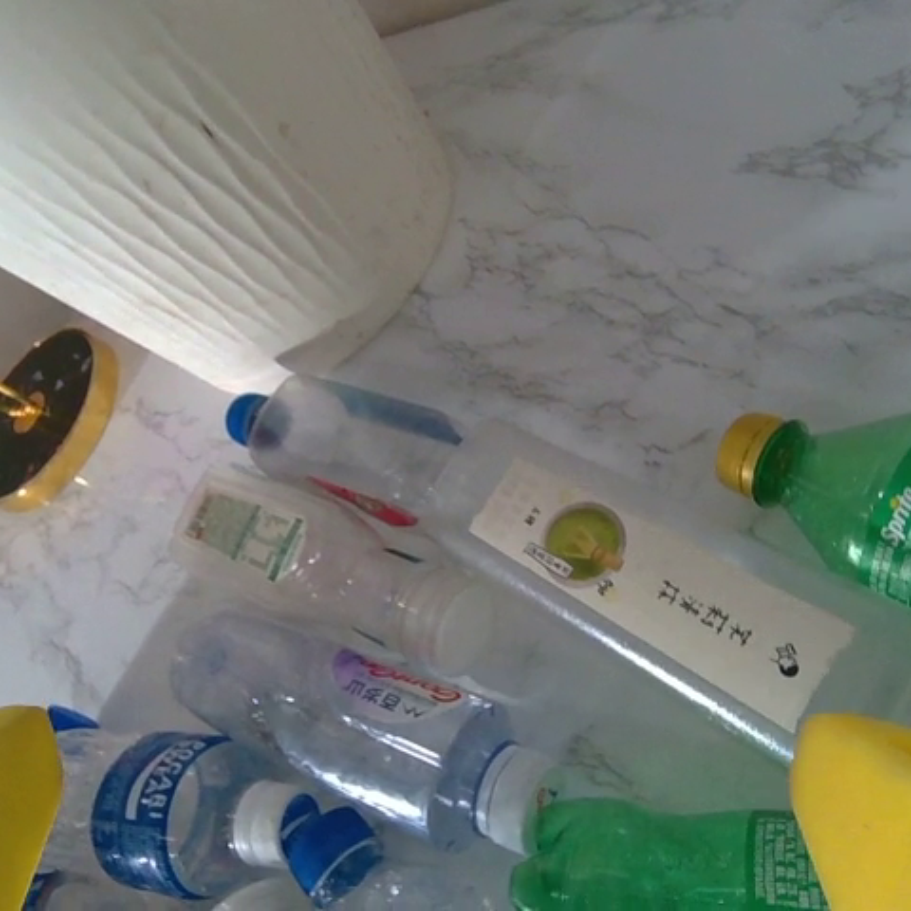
The sideways and vertical offset from the gripper's axis to the green bottle located at [689, 864] is 0.071 m right and 0.109 m down.
In the pointing direction, the distance still to close between the jaws and the green bottle located at [689, 864] is 0.066 m.
